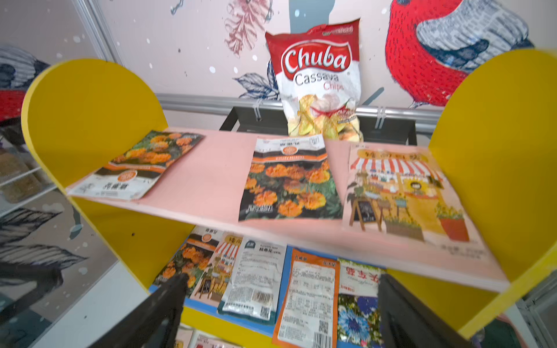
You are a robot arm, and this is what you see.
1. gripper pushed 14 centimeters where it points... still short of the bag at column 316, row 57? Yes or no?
Yes
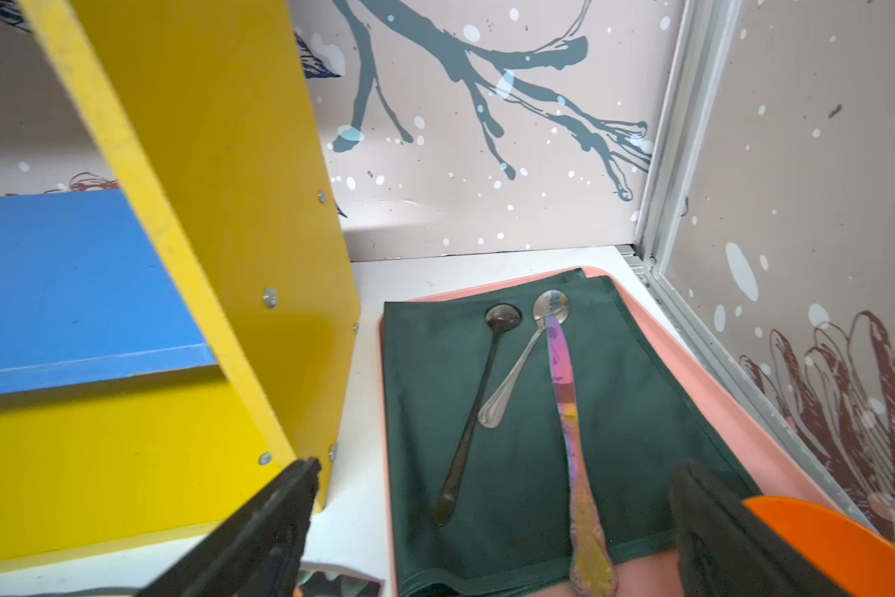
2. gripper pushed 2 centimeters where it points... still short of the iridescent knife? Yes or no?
Yes
